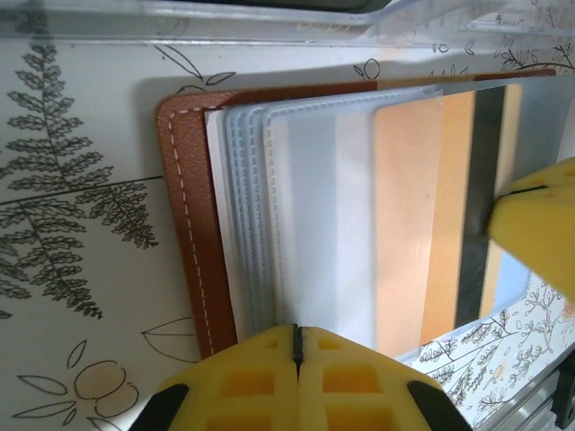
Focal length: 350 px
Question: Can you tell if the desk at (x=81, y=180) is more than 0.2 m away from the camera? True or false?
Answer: false

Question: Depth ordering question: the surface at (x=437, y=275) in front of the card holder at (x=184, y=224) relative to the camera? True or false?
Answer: false

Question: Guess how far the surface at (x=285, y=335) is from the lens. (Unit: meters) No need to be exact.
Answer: The camera is 0.08 m from the surface at (x=285, y=335).

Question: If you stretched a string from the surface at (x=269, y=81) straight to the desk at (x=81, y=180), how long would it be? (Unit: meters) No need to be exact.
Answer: Approximately 0.05 m.

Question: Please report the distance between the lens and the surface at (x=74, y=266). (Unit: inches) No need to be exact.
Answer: Looks like 3 in.

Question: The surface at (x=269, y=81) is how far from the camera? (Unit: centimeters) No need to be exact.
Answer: It's 8 cm away.

